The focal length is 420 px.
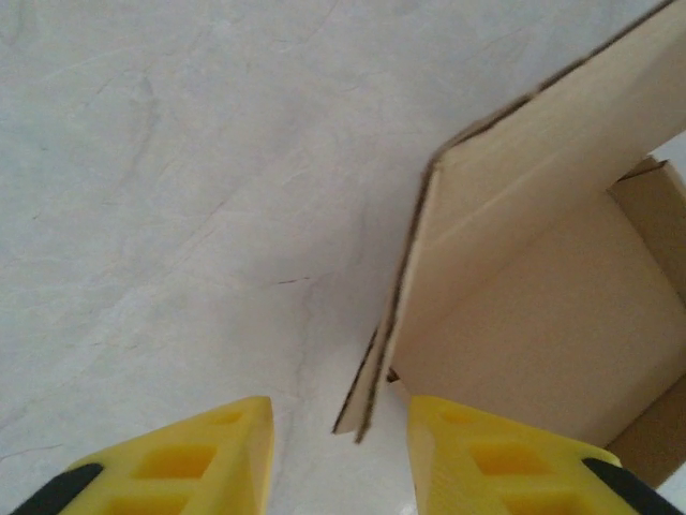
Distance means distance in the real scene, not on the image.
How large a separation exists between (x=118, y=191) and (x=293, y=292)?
11.2 cm

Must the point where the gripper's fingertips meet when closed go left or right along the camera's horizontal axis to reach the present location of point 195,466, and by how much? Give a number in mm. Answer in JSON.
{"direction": "left", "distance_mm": 25}

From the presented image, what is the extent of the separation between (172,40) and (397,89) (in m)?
0.14

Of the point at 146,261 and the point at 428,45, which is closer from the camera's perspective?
the point at 146,261

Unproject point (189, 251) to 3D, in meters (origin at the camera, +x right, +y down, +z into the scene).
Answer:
(-0.083, -0.004, 0.236)

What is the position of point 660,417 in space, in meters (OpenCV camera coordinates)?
(0.208, 0.102, 0.268)

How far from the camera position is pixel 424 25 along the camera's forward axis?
0.865 feet

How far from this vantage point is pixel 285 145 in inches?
9.71

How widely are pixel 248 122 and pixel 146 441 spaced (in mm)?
207

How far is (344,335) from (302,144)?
11.5 centimetres

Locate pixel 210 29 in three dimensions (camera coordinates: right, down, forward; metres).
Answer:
(-0.073, -0.133, 0.242)

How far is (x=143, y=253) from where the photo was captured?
0.23 metres

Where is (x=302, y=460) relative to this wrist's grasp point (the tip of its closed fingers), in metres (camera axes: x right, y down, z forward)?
(-0.020, 0.081, 0.148)

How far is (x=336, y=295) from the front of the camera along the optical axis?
0.25m

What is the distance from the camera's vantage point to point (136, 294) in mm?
231

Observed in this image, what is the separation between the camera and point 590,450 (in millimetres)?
66

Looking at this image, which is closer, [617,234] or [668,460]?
[668,460]

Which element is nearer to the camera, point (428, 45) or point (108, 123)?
point (108, 123)

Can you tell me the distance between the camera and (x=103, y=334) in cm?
22.7

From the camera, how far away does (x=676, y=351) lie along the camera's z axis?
283 mm

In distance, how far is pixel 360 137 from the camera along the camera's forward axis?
254 millimetres

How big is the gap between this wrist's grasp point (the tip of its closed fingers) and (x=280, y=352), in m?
0.15

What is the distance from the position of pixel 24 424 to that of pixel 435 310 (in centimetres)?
22.6

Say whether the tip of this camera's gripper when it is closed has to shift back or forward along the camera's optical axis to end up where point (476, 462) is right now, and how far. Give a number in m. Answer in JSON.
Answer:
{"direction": "back", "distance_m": 0.029}

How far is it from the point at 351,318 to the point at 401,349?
0.118 feet
